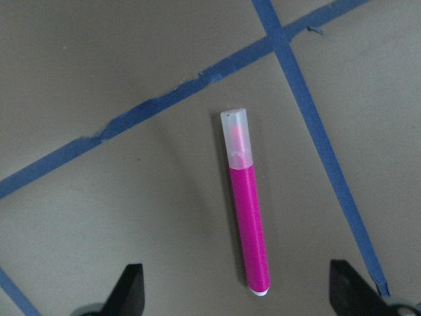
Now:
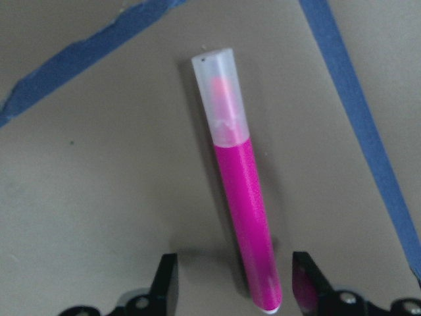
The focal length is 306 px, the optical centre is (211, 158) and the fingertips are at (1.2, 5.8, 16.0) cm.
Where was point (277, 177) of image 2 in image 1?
[270, 193]
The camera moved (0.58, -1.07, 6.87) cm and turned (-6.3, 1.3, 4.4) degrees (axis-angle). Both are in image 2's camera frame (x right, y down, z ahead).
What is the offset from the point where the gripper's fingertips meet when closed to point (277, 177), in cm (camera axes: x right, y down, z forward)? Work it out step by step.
In image 1: (270, 193)
Lens distortion: small
With the camera's turn undone = (270, 193) rotated by (6.3, -1.3, -4.4) degrees = (264, 155)
Shift in y = 155 - 177 = -22 px
Pixels from centre = 155 - 158 = -3 px
Depth = (focal length * move down - pixels from centre * move ahead) / shift = (306 * (-1.07) - (-3) * 6.87) / (-22) = (-327.42 - (-20.61)) / (-22) = -306.81 / (-22) = 13.9 cm
Right of the camera = (x - centre x) * depth / focal length = (277 - 211) * 13.9 / 306 = 3.0 cm
Down from the camera = (y - centre y) * depth / focal length = (177 - 158) * 13.9 / 306 = 0.9 cm
From the fingertips = (right, down, depth) - fingertips = (3.0, 0.9, 13.9) - (1.2, 5.8, 16.0) = (1.8, -4.9, -2.1) cm
Would closing now pinch that exact spot? no
